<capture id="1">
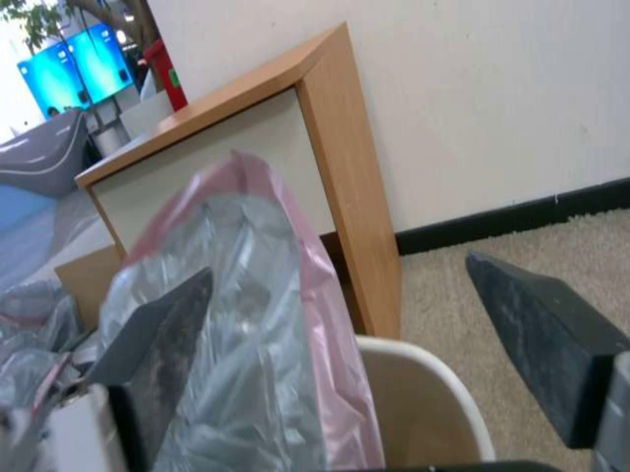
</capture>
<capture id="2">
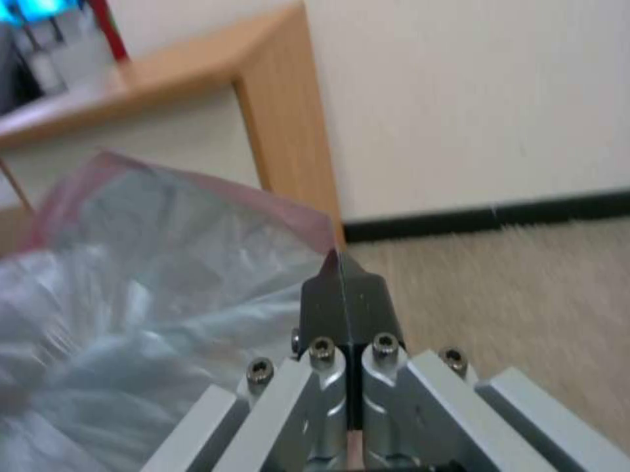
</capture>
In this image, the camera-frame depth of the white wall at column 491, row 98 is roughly 62.5 centimetres.
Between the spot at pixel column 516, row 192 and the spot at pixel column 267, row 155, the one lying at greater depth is the spot at pixel column 516, row 192.
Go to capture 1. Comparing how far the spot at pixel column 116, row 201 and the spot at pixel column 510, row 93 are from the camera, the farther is the spot at pixel column 510, row 93.
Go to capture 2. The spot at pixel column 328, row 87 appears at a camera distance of 66.8 centimetres.
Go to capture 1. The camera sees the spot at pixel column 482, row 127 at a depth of 66.4 centimetres.
